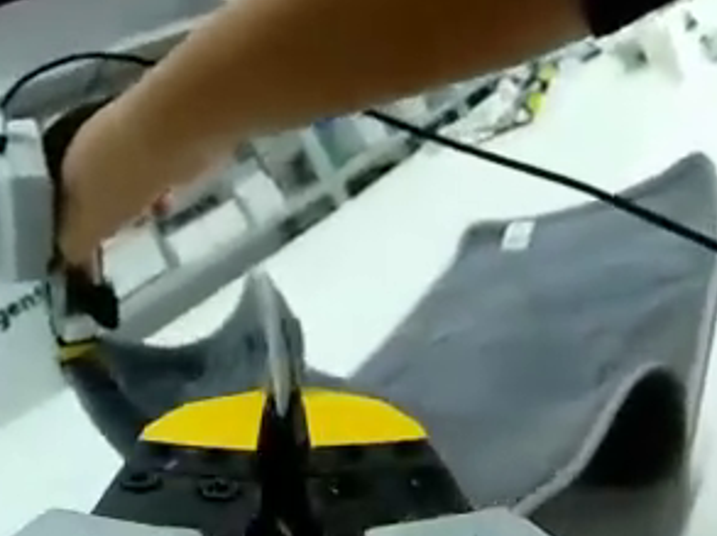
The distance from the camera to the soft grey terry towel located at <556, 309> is 0.426 meters.
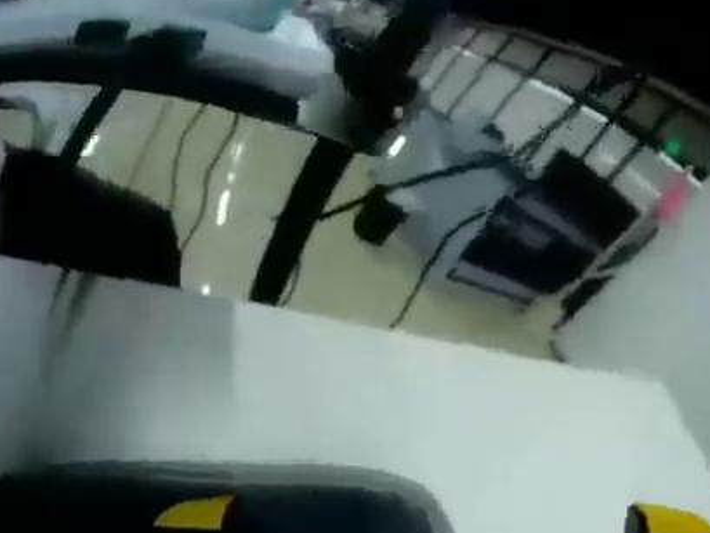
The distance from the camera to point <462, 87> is 4.855 meters.
